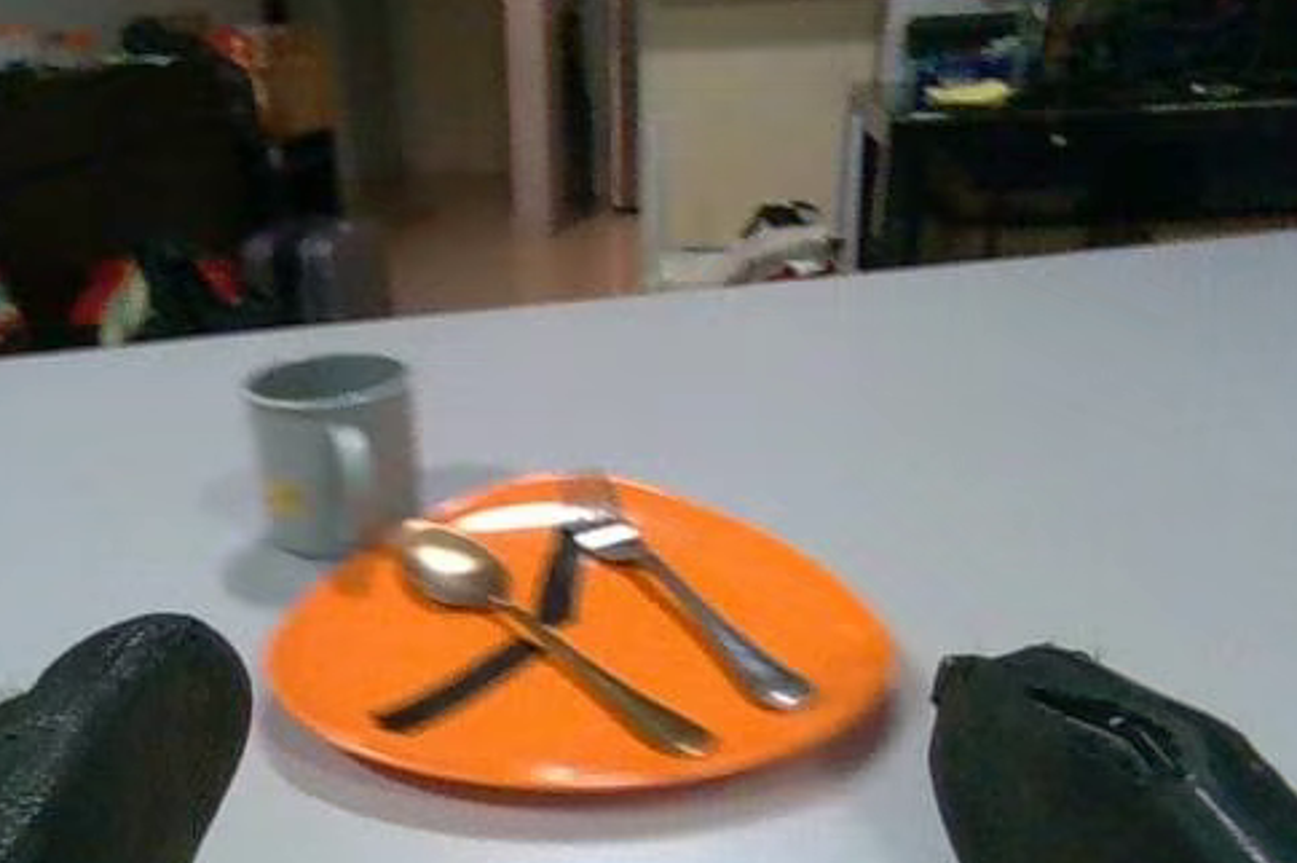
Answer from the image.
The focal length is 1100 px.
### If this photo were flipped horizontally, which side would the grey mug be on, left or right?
right

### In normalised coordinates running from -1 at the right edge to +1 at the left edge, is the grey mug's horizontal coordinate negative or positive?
positive

